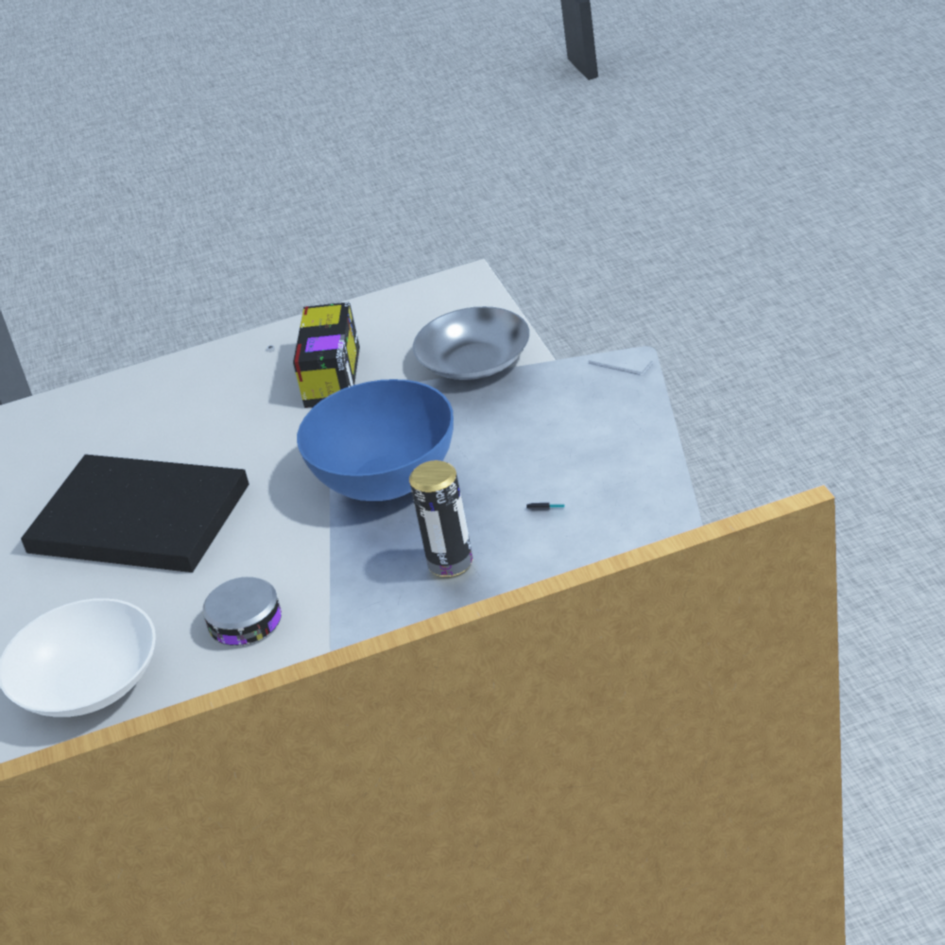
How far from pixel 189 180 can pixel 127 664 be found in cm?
286.6

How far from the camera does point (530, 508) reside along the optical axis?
2.071m

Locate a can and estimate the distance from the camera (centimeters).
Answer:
[242,611], 195.5 centimeters

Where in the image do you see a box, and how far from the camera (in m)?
(325,352), 2.268 m

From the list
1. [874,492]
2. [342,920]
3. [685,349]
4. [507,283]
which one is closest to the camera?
[342,920]

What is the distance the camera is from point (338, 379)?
89.62 inches

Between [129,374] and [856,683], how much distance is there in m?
1.286

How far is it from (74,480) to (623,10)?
3288 millimetres

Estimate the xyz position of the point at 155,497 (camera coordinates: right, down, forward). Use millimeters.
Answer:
(-390, 31, 2160)

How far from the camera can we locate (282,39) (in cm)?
526.0

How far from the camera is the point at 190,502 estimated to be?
2.142m

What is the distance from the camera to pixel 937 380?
3486 mm

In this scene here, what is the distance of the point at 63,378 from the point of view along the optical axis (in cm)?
396.0

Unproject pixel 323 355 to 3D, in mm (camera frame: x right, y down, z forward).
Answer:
(-192, -150, 2262)

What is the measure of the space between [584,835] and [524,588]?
0.311 meters

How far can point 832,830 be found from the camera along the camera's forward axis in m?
1.790

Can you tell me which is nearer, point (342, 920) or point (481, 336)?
point (342, 920)

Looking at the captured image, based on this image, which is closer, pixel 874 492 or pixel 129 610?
pixel 129 610

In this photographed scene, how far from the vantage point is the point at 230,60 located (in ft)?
17.032
